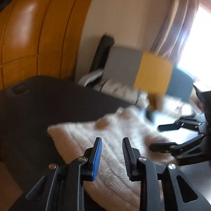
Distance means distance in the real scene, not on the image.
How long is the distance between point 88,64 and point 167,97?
3.881 feet

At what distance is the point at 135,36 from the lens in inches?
42.18

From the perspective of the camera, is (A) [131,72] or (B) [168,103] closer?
(B) [168,103]

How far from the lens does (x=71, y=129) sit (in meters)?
0.195

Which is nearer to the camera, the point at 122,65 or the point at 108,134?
the point at 108,134

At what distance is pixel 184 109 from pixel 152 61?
63.8 centimetres

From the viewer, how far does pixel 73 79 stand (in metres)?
1.547

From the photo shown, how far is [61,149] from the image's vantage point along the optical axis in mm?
167

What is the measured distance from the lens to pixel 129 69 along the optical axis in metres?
1.037

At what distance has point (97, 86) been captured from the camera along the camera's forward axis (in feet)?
2.925

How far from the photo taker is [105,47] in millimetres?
1093

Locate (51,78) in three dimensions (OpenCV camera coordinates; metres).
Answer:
(-0.423, -0.216, 0.671)

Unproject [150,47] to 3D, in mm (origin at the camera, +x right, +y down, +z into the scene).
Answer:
(583, -795, 1077)

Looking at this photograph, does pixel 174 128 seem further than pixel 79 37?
No

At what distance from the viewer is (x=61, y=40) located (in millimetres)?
936

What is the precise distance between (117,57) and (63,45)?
70.2 cm

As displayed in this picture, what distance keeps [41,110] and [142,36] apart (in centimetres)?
139.6
